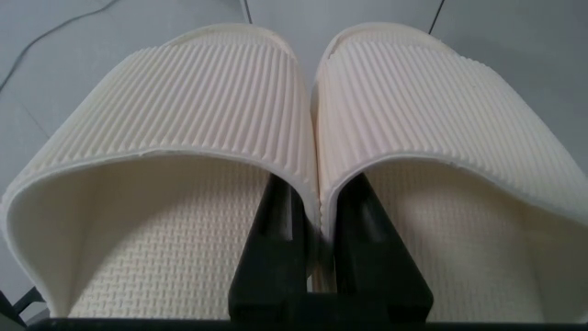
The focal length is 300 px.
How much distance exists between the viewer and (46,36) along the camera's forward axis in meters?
0.98

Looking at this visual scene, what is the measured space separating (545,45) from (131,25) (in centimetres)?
105.2

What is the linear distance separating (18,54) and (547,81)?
4.383ft

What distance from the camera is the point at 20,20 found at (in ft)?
3.37

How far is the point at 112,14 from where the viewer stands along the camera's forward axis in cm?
98.3

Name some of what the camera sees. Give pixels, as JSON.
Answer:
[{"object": "white slippers", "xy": [211, 119]}]

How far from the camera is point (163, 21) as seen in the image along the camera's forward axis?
94.1 centimetres

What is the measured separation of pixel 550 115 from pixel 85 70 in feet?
3.57

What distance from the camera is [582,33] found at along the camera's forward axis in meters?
0.34

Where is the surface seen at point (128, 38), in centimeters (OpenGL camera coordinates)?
(-50.6, 39.5, -93.2)

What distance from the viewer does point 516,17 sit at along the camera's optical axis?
0.36 m

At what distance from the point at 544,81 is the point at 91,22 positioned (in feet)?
3.94

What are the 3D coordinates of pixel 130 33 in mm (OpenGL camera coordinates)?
(-504, 413, -939)

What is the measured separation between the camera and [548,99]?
0.31 meters

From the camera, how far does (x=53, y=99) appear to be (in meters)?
0.86
